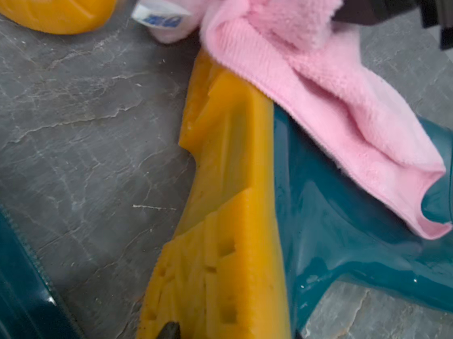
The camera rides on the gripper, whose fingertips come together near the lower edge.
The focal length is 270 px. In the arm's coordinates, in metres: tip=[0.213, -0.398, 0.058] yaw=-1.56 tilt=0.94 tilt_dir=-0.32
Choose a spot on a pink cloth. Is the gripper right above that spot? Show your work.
Pink cloth: pixel (274, 38)
Where the gripper would land: (187, 321)
Offset right in the picture: about 0.014 m
Offset up in the picture: about 0.118 m
Picture right, in the arm's axes = (cos(yaw), sin(yaw)) = (cos(-1.56), sin(-1.56)) = (0.011, -1.000)
Picture up, in the arm's axes = (-sin(yaw), cos(yaw)) = (1.000, 0.011)
Move = offset right * picture right + offset up * picture up = 0.014 * (0.011, -1.000) + 0.118 * (1.000, 0.011) = (0.118, -0.013) m
New position = tip + move = (0.213, -0.398) + (0.118, -0.013) = (0.331, -0.411) m
Length of the move = sqrt(0.118^2 + (-0.013)^2) = 0.119 m
Lined up (within 0.02 m)? 0.119 >= 0.02, so no
